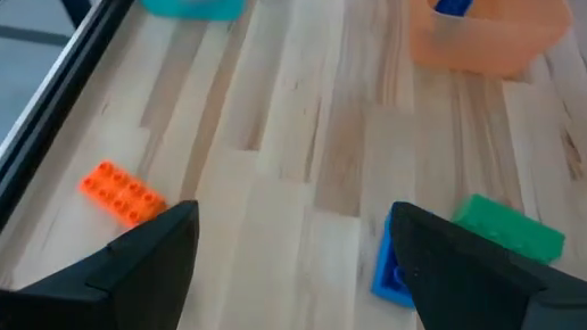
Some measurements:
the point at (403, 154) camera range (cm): 32.9
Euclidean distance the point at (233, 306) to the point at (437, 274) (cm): 20.1
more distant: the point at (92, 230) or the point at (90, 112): point at (90, 112)
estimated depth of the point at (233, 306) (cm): 25.8
